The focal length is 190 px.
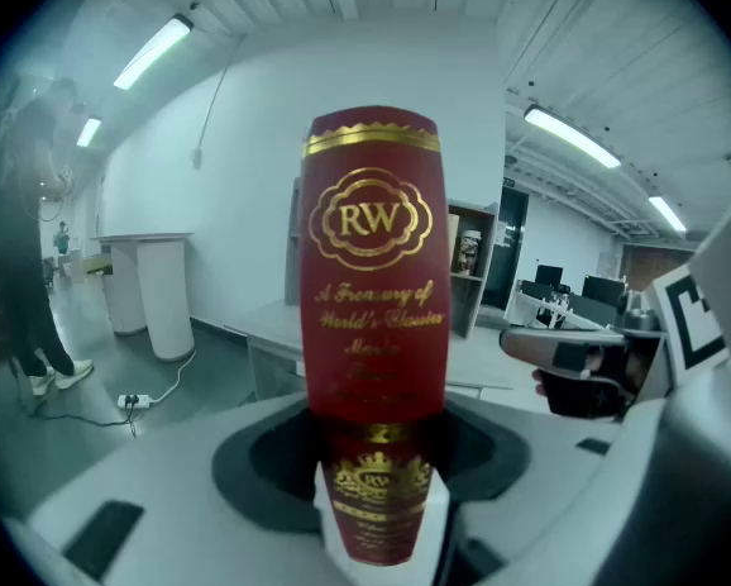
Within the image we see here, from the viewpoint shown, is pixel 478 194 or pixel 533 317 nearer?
pixel 478 194

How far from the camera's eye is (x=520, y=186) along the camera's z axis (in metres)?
2.807

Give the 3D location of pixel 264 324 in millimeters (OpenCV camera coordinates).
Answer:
(-380, 117, 673)

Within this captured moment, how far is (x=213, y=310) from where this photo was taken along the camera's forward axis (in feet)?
3.868

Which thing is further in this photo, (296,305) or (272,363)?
(296,305)

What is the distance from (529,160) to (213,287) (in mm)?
4118

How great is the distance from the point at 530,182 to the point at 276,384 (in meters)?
4.623

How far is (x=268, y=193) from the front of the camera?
927mm

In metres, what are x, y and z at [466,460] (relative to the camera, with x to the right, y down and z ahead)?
(0.036, 0.061, 0.050)

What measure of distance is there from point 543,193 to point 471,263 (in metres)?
3.970

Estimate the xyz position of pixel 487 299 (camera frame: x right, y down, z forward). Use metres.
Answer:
(2.516, 0.118, 3.503)

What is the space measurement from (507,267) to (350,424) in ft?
14.359

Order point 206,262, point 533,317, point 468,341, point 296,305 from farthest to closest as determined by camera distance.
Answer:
point 533,317
point 206,262
point 296,305
point 468,341

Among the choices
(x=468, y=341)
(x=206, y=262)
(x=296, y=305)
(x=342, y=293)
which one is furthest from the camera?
(x=206, y=262)

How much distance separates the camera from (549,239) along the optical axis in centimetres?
290.6

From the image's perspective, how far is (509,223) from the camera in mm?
3109

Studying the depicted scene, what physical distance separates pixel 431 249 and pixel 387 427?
6.6 cm

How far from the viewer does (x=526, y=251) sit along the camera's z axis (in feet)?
10.136

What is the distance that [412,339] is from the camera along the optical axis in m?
0.060

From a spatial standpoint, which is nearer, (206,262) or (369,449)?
(369,449)

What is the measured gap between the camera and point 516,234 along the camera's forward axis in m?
3.114

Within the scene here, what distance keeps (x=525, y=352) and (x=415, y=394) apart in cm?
15.4

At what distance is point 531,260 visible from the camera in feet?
10.150
